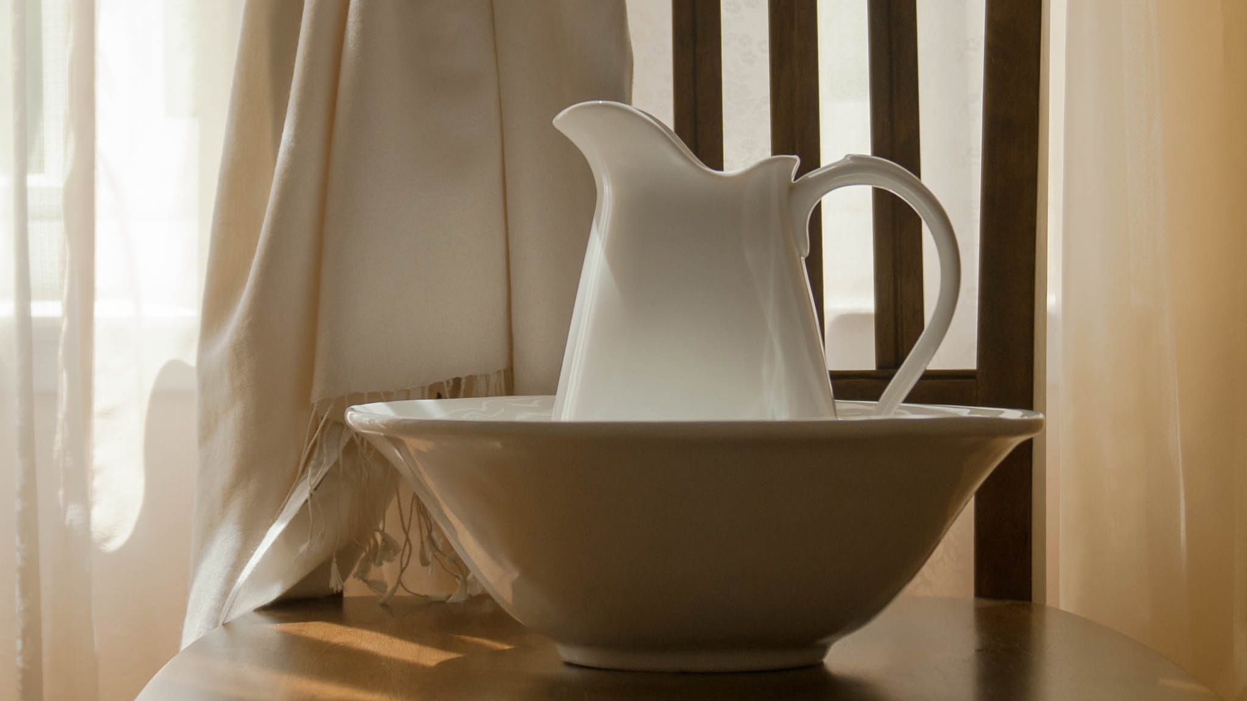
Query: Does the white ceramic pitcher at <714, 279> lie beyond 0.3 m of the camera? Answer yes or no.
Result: Yes
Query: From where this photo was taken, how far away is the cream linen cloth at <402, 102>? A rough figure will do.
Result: 0.98 m
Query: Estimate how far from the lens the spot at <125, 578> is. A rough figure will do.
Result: 1.23 m
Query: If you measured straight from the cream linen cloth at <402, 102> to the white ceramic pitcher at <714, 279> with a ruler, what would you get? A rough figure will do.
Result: 0.26 m
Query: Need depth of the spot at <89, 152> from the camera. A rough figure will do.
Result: 1.20 m
